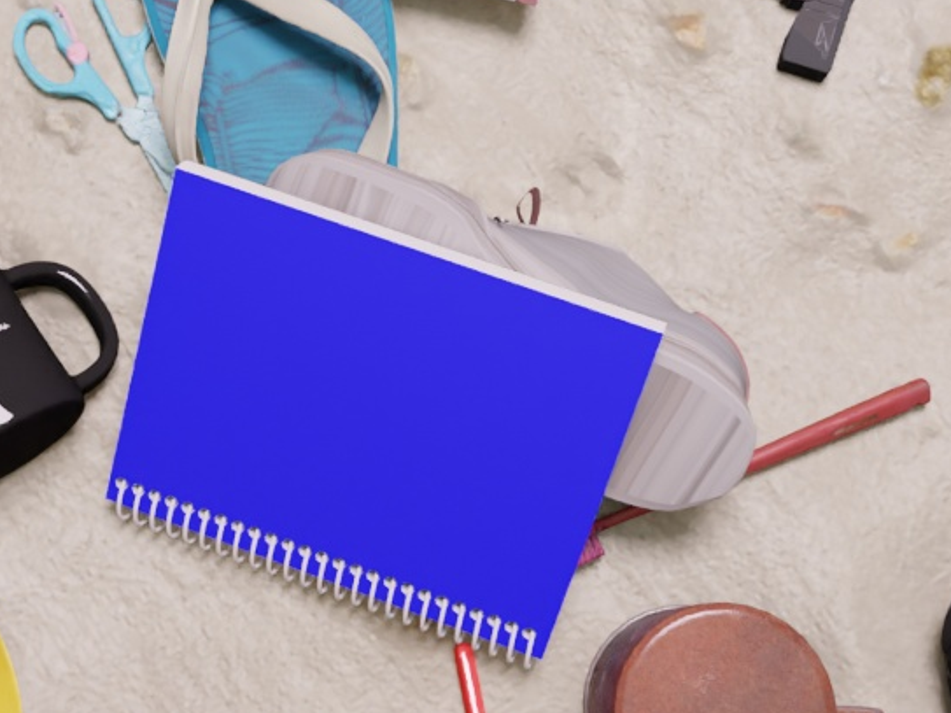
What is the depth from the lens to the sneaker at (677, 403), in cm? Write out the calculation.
Edge pixels: (325, 150), (709, 499)
True size across the line of sight ~ 22.9 cm
Size in the image = sqrt((709 - 325)**2 + (499 - 150)**2) = 519 px
Focal length ~ 1610 px
Distance from the camera = focal length * true size / size in the image = 1610 * 22.9 / 519 = 71.0 cm
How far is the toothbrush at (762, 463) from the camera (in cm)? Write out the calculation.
Edge pixels: (586, 545), (929, 383)
True size across the line of sight ~ 17.2 cm
Size in the image = sqrt((929 - 586)**2 + (545 - 383)**2) = 379 px
Distance from the camera = focal length * true size / size in the image = 1610 * 17.2 / 379 = 73.1 cm
